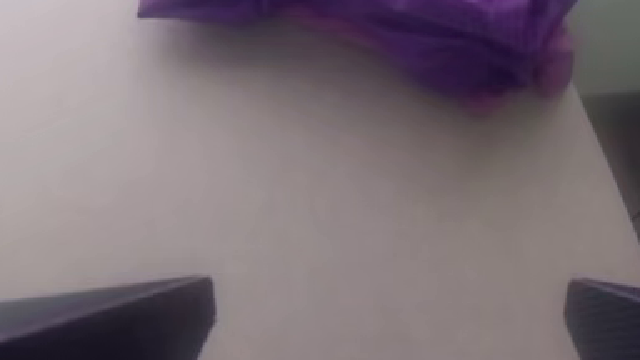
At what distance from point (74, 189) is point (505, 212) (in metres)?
0.268

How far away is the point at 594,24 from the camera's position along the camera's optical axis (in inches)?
40.61

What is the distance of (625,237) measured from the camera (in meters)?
0.339

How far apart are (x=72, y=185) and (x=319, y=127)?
0.528ft

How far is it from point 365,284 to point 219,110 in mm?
143

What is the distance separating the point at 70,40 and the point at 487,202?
1.014 ft

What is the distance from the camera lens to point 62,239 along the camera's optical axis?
1.044 ft

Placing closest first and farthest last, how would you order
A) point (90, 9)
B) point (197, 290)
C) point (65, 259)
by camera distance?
point (197, 290)
point (65, 259)
point (90, 9)

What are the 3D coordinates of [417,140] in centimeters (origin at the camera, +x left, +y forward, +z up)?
(-6.2, 36.2, 2.5)

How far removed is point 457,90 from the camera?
0.351m

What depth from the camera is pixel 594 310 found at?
9.4cm

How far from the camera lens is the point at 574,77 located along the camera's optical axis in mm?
1210

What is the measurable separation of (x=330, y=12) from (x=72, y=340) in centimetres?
31.8

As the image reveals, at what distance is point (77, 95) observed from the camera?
0.360 meters

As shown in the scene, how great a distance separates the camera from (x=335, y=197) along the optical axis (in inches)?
13.45

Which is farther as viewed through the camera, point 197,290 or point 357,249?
point 357,249

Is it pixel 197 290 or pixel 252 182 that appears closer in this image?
pixel 197 290

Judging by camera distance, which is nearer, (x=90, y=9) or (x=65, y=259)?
(x=65, y=259)

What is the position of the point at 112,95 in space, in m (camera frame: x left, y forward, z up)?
(0.140, 0.363, 0.054)

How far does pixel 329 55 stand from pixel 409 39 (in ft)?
0.232

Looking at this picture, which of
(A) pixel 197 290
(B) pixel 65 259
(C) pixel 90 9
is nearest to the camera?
(A) pixel 197 290

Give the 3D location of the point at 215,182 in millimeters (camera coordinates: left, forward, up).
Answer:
(63, 340, -2)

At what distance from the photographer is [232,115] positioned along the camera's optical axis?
0.361 metres
